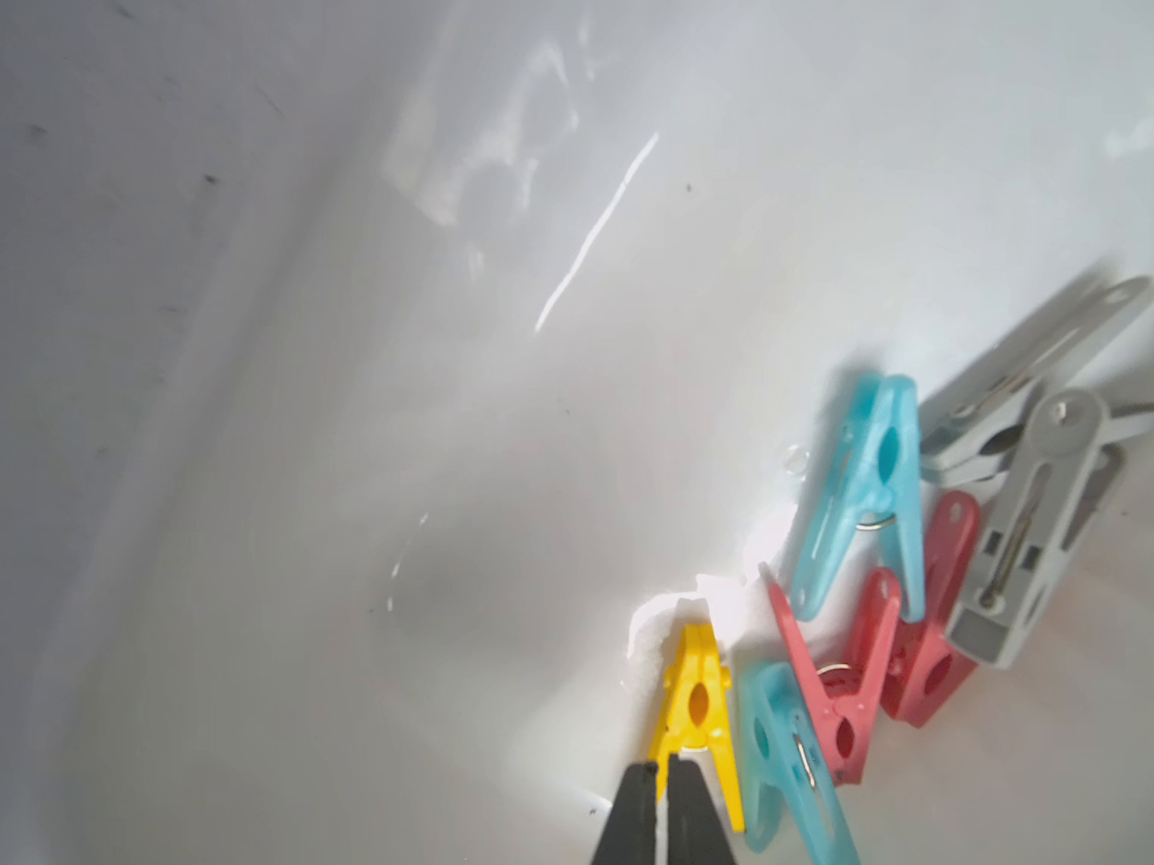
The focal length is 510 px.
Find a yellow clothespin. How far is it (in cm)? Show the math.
Pixel: (696, 681)
Opposite edges: (655, 734), (729, 727)
Size in pixels = sqrt((729 - 655)**2 + (734 - 727)**2) = 74 px
True size ~ 2.0 cm
Depth = focal length * true size / size in pixels = 510 * 2.0 / 74 = 13.8 cm
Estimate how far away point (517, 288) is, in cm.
11.2
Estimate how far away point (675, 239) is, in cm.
10.9
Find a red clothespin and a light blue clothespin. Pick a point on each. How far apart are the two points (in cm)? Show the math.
Red clothespin: at (933, 668), depth ~ 13.5 cm
Light blue clothespin: at (782, 766), depth ~ 13.0 cm
Gap across the image ~ 4.7 cm
Depth gap = 13.5 - 13.0 = 0.5 cm
Distance = sqrt(gap across the image**2 + depth gap**2) = sqrt(4.7**2 + 0.5**2) = 4.7 cm
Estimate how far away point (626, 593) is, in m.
0.134
